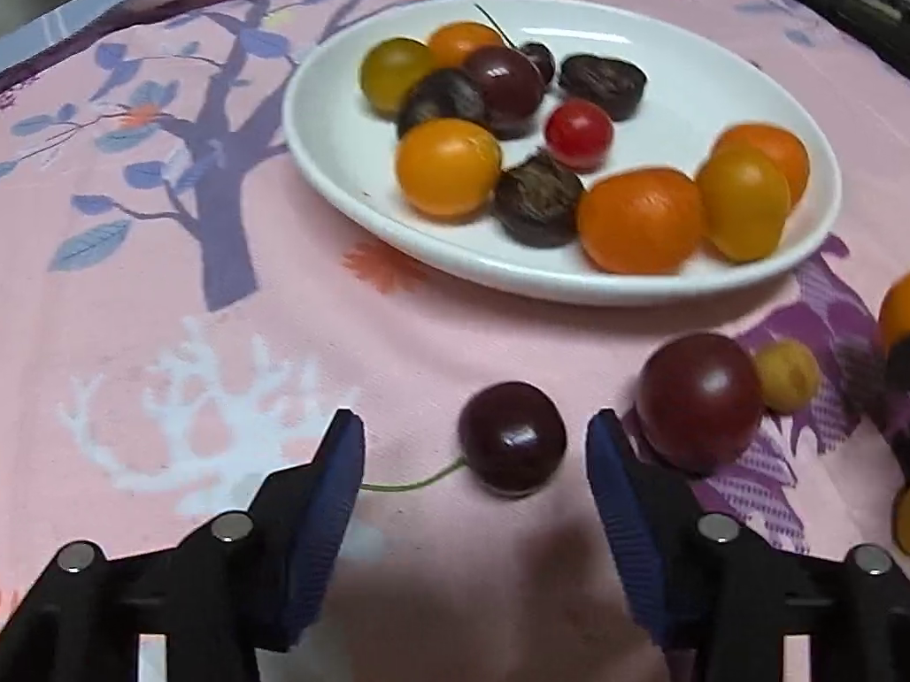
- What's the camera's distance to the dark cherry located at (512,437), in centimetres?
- 13.0 centimetres
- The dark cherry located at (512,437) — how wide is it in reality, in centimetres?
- 2.7 centimetres
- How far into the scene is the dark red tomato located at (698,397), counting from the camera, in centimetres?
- 13.1 centimetres
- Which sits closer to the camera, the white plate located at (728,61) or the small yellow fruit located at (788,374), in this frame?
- the small yellow fruit
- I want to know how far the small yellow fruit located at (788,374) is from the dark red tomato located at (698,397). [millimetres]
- 44 millimetres
